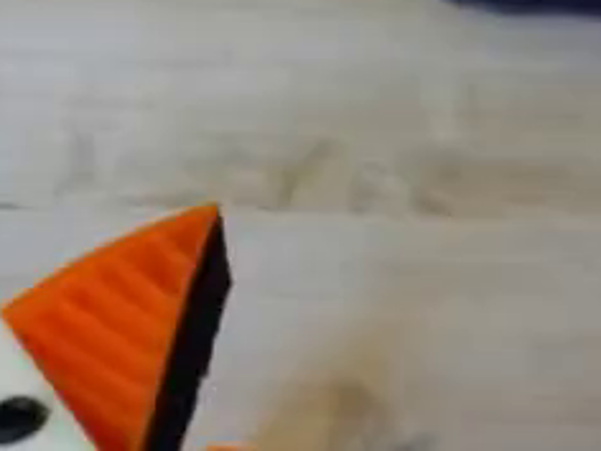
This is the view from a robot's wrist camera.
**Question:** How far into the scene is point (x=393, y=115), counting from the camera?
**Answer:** 0.503 meters

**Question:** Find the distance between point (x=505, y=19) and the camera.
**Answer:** 0.523 meters

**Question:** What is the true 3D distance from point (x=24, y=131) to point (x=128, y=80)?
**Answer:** 0.061 meters

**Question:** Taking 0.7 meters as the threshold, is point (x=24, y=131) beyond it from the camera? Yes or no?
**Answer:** No

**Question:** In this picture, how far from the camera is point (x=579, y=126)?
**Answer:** 0.486 meters

